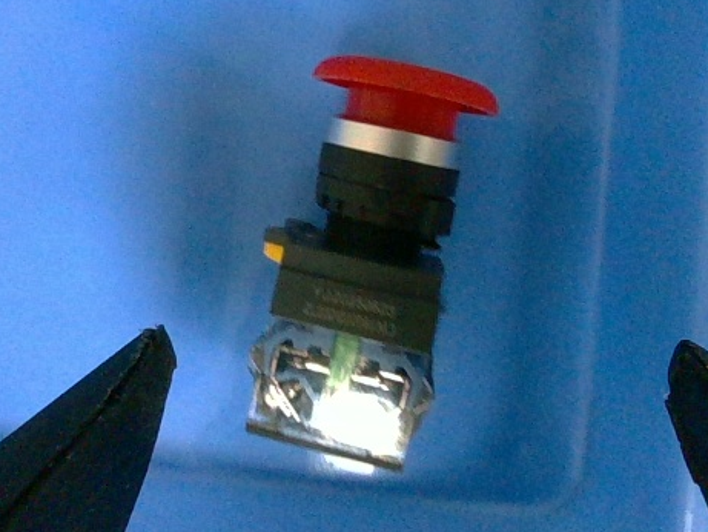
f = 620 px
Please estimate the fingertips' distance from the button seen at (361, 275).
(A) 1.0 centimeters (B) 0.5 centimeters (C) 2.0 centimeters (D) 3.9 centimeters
C
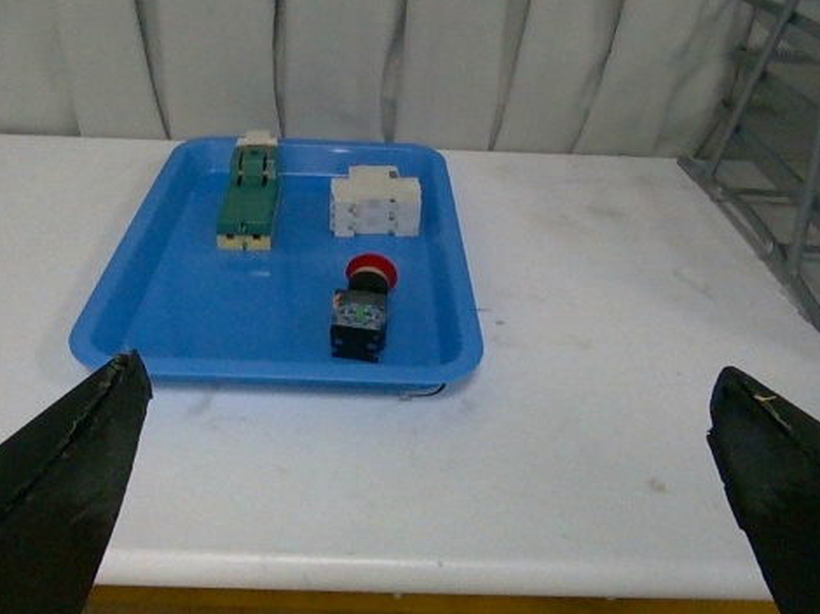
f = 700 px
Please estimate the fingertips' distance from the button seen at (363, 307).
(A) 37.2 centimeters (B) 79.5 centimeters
A
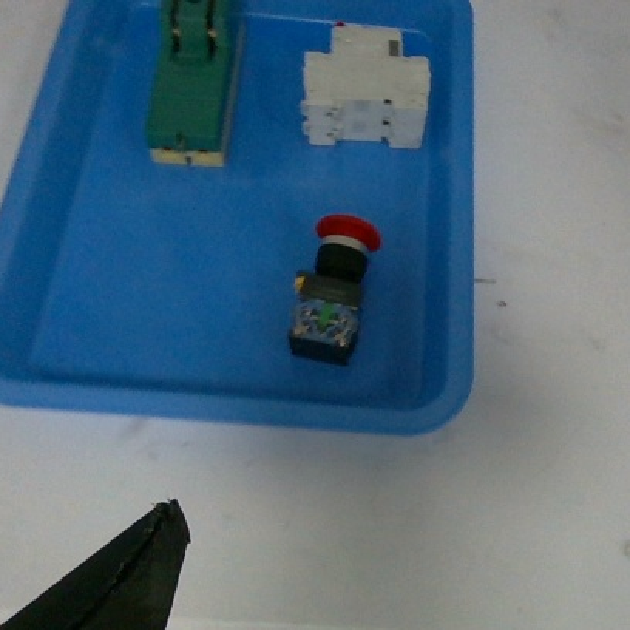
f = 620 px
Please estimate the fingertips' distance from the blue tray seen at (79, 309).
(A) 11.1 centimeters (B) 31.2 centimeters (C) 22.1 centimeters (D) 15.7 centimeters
B
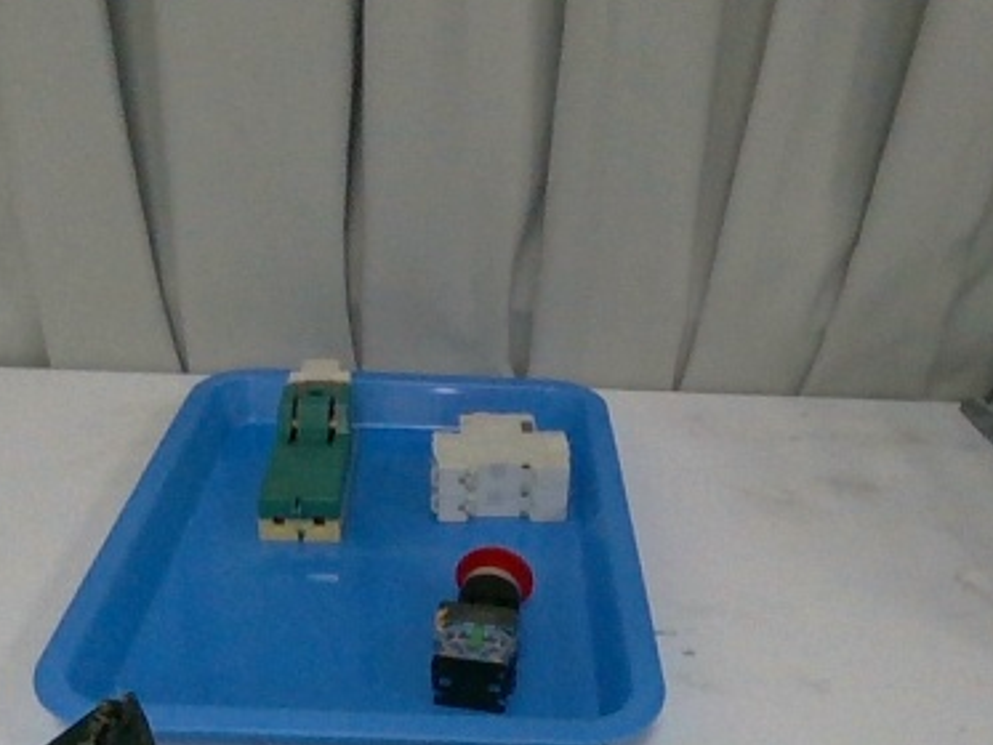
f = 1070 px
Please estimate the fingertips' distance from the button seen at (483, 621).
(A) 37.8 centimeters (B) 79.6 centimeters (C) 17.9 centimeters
A
